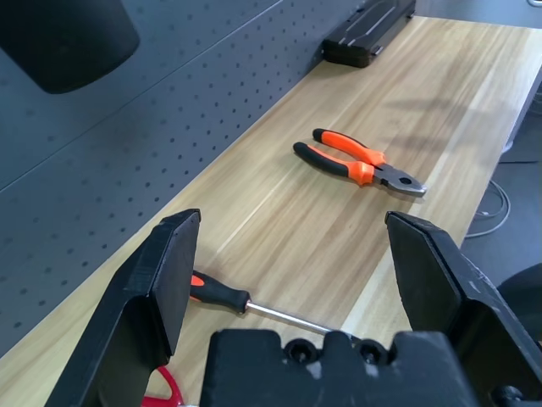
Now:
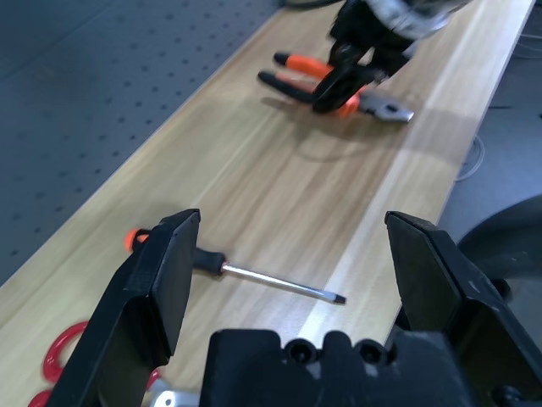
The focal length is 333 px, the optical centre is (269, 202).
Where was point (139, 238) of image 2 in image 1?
hidden
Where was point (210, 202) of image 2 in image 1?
[237, 244]
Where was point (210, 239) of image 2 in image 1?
[235, 279]
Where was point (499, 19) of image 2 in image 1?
[507, 86]
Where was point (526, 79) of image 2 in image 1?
out of view
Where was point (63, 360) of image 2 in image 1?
hidden
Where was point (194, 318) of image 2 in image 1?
hidden
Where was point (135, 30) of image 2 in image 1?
[183, 96]
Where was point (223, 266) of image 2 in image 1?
[247, 304]
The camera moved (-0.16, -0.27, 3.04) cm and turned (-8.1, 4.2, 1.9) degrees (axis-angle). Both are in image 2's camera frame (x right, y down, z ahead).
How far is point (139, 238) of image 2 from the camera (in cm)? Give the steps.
In image 1: hidden, so can't triangulate
Depth by eye ≈ 26.3 cm
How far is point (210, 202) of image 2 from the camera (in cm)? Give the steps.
In image 1: (237, 244)
Lens distortion: small
Without the rotation = (237, 244) rotated by (8.1, -4.2, -1.9) degrees = (213, 198)
Disparity in y = 198 - 202 = -4 px, too small to triangulate
Depth by eye ≈ 30.3 cm
